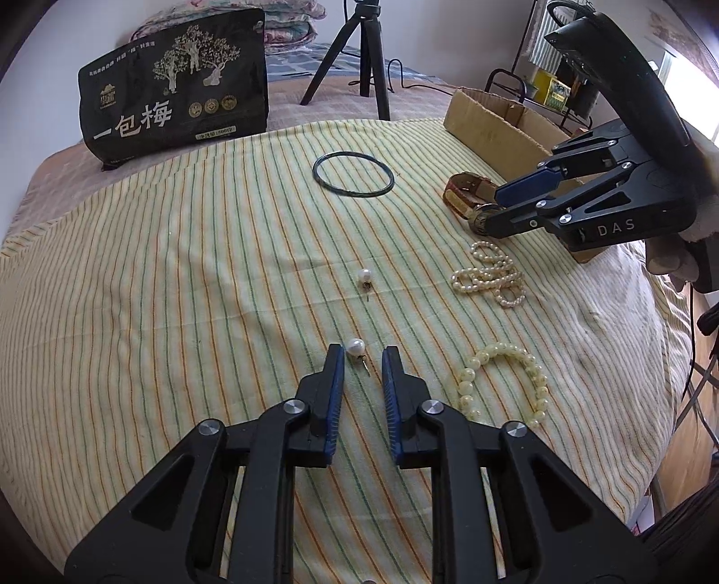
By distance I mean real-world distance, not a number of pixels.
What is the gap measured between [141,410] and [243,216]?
0.140m

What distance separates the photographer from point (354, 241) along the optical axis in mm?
174

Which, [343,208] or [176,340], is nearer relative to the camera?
[176,340]

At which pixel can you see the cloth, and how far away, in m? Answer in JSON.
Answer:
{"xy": [180, 270], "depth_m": 0.143}

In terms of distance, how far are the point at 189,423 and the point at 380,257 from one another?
0.464 ft

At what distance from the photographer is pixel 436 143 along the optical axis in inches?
11.12

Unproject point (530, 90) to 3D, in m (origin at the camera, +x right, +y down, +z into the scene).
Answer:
(1.240, -1.401, 1.358)

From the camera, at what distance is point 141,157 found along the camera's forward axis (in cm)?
21.9

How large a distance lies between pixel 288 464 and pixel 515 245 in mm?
214

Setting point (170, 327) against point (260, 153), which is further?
point (260, 153)

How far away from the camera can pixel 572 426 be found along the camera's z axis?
11.6 centimetres

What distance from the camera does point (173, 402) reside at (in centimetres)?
10.1

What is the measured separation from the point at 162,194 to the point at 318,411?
21.6cm

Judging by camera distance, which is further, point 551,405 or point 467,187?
point 467,187

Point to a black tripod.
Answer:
(364, 54)

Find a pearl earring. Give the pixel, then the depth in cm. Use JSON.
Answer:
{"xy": [355, 347], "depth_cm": 13.0}

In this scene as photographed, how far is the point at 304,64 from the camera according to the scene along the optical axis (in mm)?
613

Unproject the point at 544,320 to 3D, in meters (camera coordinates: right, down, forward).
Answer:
(0.128, 0.026, 0.160)

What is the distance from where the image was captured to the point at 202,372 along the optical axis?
0.113 metres

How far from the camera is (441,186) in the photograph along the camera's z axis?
0.749 ft

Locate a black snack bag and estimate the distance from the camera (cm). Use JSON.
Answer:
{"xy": [173, 86], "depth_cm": 18.0}
